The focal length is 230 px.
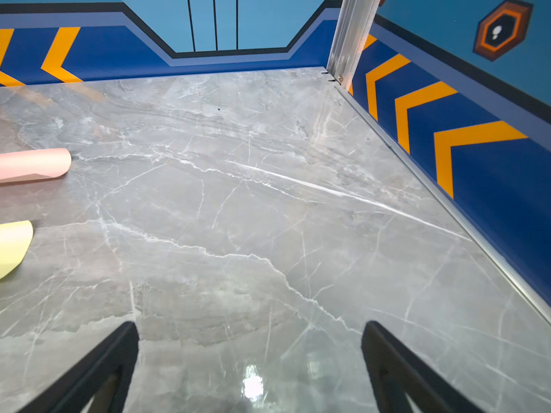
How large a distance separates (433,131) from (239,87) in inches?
10.74

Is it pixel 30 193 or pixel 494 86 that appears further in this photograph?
pixel 494 86

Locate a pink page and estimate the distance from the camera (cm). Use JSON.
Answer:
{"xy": [28, 164], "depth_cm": 19.3}

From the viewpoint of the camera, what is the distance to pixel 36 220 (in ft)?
0.568

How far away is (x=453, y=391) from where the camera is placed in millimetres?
67

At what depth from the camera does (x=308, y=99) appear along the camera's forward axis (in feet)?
1.123

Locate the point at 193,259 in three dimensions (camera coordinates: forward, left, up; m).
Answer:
(0.174, 0.064, -0.038)

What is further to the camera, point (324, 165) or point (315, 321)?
point (324, 165)

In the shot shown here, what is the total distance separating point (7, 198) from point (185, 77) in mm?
265

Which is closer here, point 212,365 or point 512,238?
point 212,365

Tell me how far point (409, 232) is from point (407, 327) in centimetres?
7.9

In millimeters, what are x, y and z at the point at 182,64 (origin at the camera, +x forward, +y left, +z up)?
(378, 162, 227)

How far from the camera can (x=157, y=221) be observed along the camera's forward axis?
189mm

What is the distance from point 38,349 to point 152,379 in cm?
7.3

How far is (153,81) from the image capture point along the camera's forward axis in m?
0.330

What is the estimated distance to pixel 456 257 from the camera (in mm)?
210

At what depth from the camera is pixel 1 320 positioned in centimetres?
13.0

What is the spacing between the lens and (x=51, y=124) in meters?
0.244
